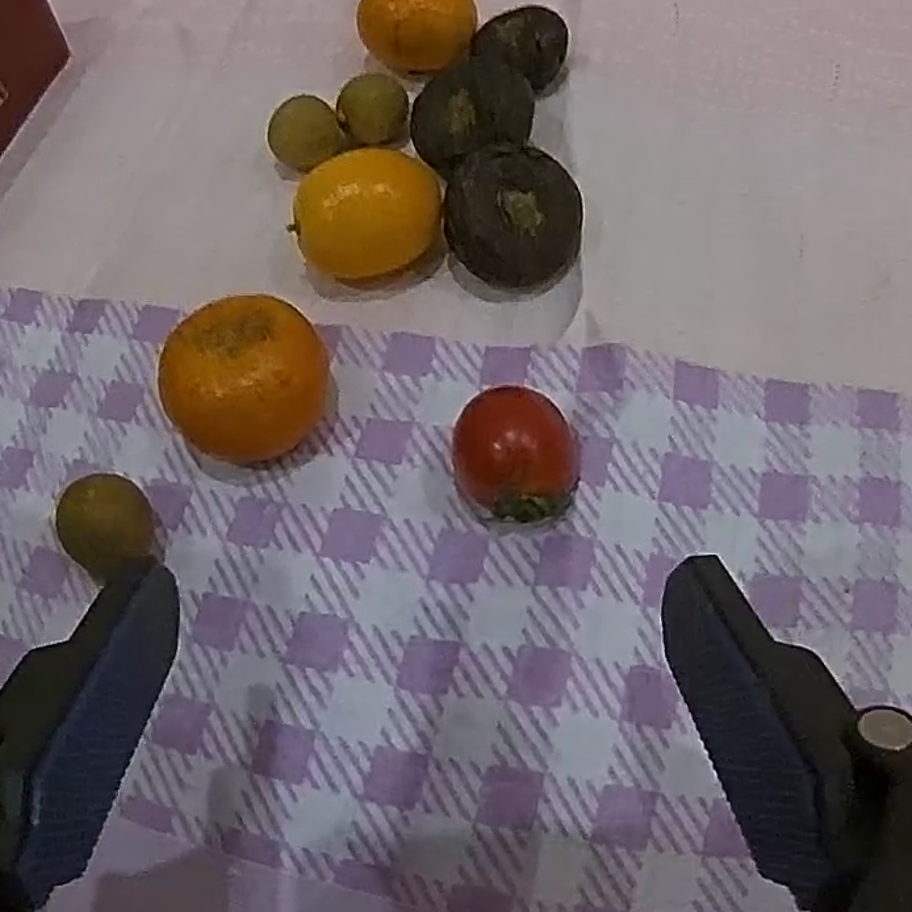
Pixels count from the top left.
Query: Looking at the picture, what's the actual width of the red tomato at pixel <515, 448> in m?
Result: Approximately 0.028 m
